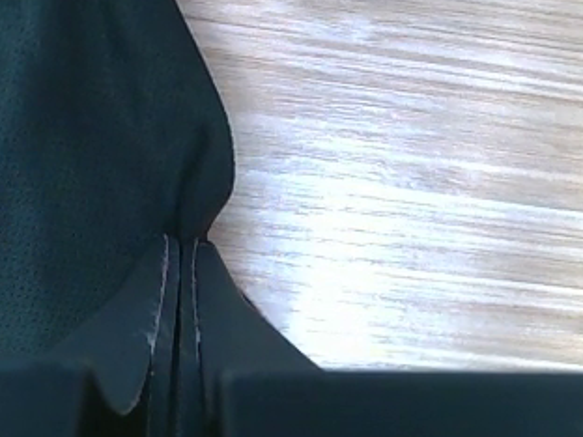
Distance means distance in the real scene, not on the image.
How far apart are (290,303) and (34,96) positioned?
0.07 meters

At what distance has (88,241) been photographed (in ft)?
0.47

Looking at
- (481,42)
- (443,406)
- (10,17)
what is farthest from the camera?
(481,42)

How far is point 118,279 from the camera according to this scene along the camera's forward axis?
5.78 inches

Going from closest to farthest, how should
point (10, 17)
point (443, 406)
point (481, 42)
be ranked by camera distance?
point (443, 406) < point (10, 17) < point (481, 42)

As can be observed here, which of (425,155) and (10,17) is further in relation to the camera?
(425,155)

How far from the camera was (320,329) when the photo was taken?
6.33 inches

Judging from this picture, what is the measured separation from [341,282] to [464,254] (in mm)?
27

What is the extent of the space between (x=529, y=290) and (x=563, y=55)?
0.05 meters

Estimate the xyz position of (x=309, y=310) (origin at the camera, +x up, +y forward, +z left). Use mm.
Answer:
(-19, 159, -3)

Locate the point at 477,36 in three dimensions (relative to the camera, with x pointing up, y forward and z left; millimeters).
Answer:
(36, 147, -36)

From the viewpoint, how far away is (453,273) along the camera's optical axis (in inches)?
6.37

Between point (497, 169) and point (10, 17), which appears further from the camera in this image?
point (497, 169)

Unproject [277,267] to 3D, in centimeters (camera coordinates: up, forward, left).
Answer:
(-1.0, 15.5, 0.3)

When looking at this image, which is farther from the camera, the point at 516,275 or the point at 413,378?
the point at 516,275

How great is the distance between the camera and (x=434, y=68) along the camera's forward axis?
14.7cm

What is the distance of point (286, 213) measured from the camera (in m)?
0.15

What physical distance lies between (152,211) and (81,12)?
4.1 cm

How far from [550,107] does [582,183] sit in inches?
0.72

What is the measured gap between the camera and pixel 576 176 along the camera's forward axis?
16.0 cm

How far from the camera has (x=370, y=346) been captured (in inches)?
6.45

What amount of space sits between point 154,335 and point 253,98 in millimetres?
65

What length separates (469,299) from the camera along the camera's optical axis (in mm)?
164
